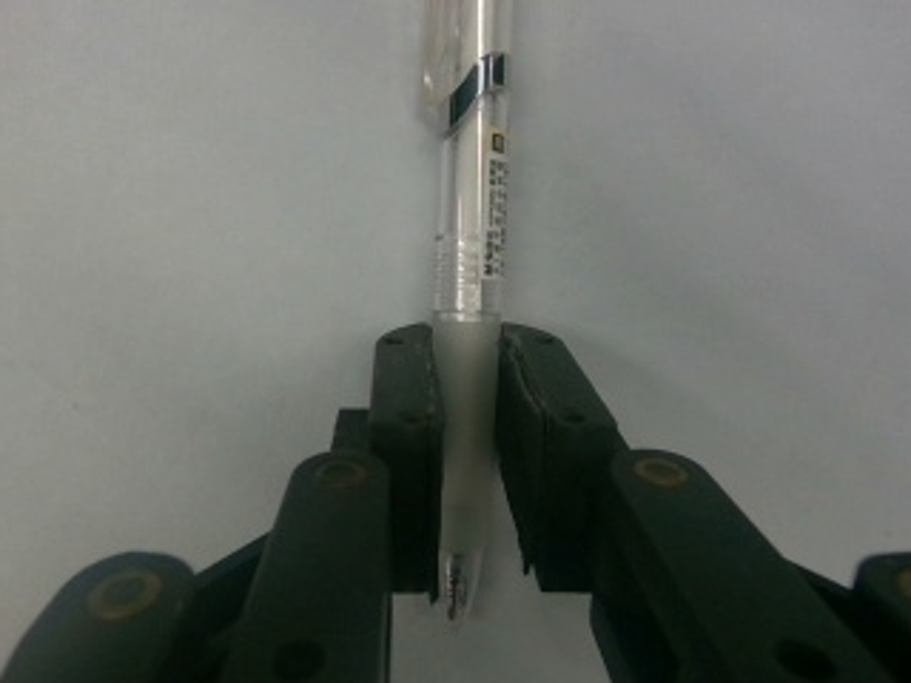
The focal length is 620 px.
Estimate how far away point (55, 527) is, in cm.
11.8
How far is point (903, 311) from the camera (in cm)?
11.4
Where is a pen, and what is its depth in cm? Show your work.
Pixel: (471, 249)
Edge pixels: (432, 310), (498, 312)
Span in the image = √((498 − 432)² + (312 − 310)²) = 66 px
Actual span ≈ 1.0 cm
Depth = focal length × actual span ÷ span in the image = 620 × 1.0 ÷ 66 = 9.4 cm
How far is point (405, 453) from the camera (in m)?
0.07
